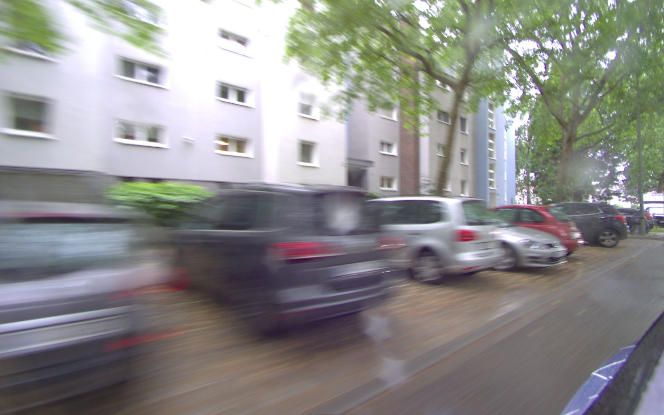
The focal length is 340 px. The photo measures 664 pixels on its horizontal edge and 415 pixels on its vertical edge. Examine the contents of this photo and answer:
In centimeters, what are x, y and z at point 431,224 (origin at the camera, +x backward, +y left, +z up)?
(-643, -194, -37)

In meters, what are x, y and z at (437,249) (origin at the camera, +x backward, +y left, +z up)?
(-6.43, -2.05, -0.84)

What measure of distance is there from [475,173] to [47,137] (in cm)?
3061

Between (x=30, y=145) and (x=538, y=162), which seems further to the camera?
(x=538, y=162)

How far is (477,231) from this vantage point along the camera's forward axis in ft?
20.4

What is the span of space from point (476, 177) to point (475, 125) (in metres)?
4.69

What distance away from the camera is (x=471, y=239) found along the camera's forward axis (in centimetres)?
609

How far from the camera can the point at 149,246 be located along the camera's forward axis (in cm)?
273

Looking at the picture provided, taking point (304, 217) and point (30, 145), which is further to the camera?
point (30, 145)

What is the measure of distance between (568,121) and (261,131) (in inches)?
745

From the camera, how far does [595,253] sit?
1068 cm

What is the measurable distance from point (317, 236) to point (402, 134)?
85.0ft

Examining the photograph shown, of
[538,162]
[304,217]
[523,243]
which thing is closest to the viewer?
[304,217]

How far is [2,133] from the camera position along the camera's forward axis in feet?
38.0

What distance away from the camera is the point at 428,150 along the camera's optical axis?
27.0m

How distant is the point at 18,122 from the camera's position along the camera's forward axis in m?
14.4

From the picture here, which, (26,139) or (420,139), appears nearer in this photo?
(26,139)

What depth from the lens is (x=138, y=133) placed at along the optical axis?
1583 centimetres

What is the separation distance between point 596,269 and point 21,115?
18308 millimetres

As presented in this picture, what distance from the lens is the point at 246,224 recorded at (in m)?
4.03

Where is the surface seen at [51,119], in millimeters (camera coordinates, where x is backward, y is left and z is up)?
(-12645, 10184, 2976)

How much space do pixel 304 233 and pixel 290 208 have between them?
0.95 ft

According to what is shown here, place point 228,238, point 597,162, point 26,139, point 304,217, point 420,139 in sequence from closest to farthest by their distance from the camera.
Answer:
1. point 304,217
2. point 228,238
3. point 26,139
4. point 420,139
5. point 597,162
